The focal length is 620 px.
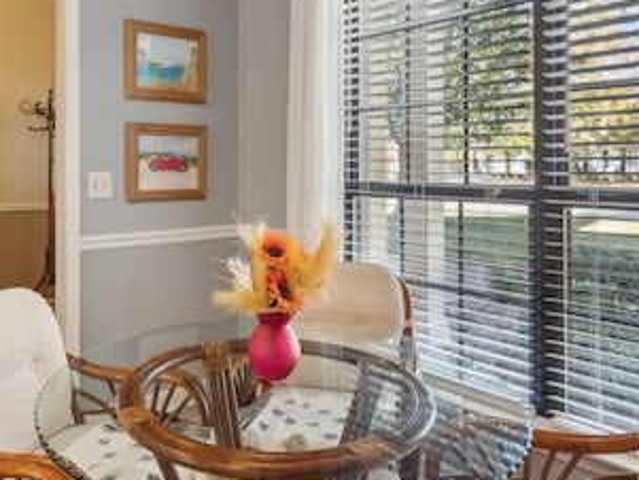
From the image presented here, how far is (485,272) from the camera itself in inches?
97.0

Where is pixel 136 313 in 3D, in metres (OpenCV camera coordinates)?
(-0.92, 0.36, 3.08)

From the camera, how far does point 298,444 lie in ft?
4.54

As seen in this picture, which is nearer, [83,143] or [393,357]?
[393,357]

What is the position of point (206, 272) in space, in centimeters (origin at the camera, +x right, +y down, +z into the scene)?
(-62, 17, 334)

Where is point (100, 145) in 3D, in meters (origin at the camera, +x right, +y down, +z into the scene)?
(-1.05, -0.45, 2.85)

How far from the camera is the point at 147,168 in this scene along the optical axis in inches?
119

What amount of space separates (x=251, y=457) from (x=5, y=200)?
425cm

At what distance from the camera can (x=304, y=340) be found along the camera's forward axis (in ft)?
6.95

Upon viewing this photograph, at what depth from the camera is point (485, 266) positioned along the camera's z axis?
2461 millimetres

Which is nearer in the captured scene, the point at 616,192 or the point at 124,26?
the point at 616,192

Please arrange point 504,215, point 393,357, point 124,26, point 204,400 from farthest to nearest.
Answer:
point 124,26, point 504,215, point 393,357, point 204,400

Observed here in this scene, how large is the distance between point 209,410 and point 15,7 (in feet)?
14.2

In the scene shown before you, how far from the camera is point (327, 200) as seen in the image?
9.17 ft

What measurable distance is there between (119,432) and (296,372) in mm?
544

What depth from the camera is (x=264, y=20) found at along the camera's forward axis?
3175 millimetres

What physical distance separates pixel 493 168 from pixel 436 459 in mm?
1299

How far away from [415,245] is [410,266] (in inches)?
3.8

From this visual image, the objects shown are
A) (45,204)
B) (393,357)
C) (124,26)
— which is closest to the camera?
(393,357)

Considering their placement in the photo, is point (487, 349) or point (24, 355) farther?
point (487, 349)

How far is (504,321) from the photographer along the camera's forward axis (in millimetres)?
2414

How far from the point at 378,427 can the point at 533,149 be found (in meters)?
1.24

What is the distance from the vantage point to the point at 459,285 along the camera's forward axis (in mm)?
2549
